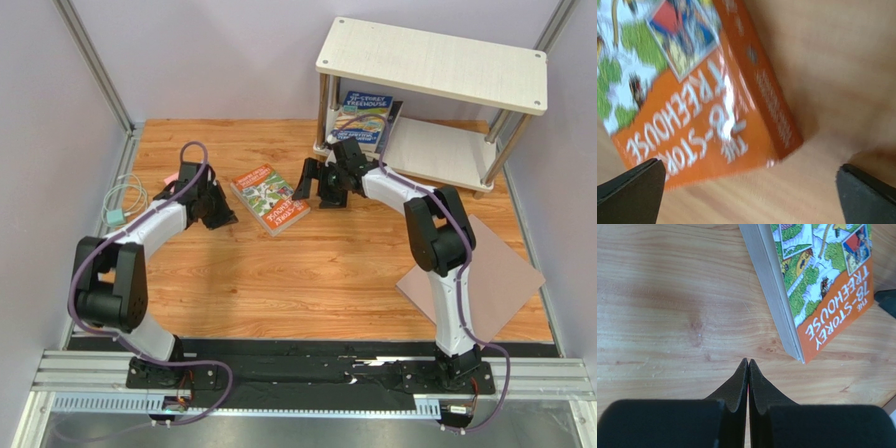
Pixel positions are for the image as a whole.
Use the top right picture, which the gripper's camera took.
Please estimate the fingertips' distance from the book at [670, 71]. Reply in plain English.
The book at [670, 71] lies roughly 0.069 metres from the fingertips.
